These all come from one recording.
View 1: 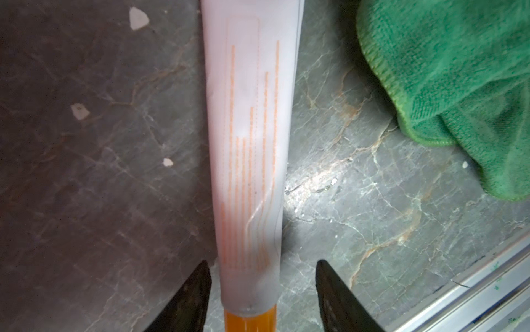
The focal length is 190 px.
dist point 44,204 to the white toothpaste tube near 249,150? ~103mm
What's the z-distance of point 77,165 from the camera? ~90mm
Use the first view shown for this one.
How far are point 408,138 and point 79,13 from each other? ~186mm
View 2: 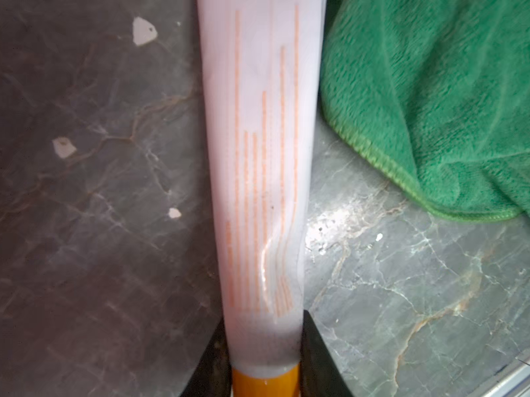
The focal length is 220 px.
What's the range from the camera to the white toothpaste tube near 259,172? ~76mm
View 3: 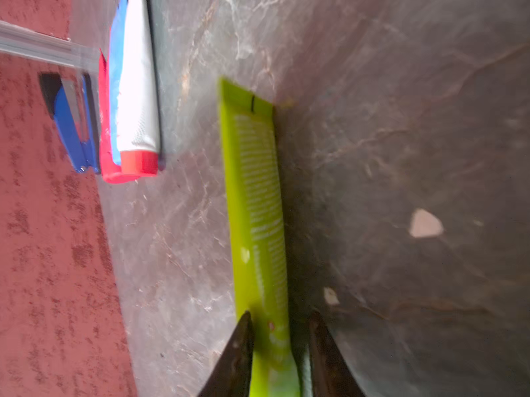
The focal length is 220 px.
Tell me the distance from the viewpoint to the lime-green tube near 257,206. ~86mm
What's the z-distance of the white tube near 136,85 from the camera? ~186mm
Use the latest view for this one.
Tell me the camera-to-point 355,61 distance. ~77mm
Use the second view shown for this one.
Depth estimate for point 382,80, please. ~92mm
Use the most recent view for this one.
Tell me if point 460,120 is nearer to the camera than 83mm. yep
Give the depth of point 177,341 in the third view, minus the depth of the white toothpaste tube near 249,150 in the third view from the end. 161mm
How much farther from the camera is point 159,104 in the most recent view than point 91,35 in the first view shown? 115mm
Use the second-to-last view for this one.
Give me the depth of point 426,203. ~109mm
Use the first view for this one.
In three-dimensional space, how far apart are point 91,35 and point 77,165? ~56mm
